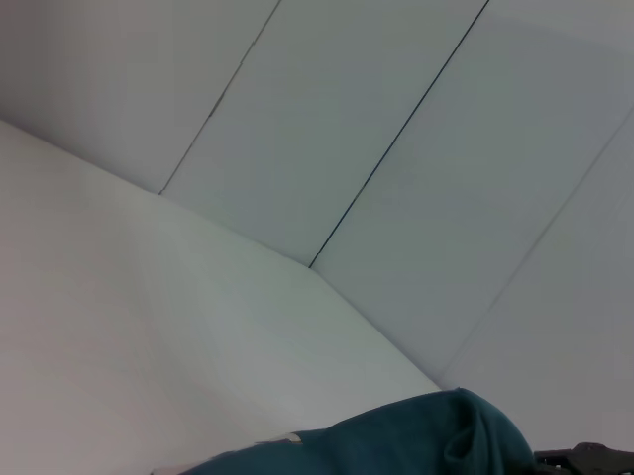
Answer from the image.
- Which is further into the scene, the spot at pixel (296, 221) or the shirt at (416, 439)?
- The spot at pixel (296, 221).
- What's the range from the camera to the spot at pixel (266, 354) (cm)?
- About 61.1 centimetres.
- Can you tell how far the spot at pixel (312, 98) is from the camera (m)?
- About 1.084 metres.
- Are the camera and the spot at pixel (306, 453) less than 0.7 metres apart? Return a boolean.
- True
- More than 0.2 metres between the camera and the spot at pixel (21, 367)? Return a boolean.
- True
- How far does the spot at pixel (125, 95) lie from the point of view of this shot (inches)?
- About 35.7 inches.
